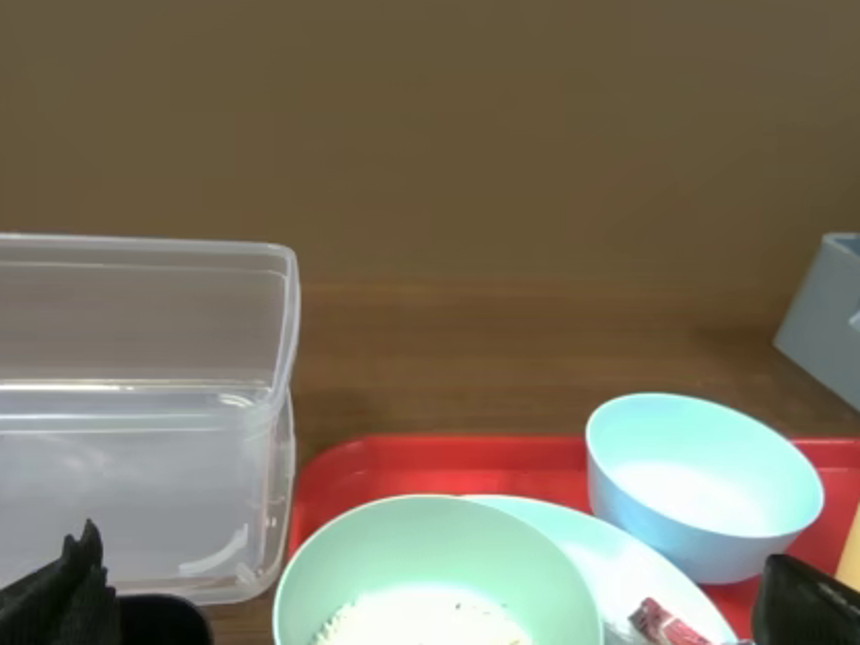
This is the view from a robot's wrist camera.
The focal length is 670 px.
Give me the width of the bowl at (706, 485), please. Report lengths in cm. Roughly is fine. 12 centimeters
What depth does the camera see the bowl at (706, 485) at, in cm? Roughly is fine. 40 centimeters
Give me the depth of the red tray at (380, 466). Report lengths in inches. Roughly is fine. 15 inches
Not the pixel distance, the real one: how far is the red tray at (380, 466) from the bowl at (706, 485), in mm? 193 millimeters
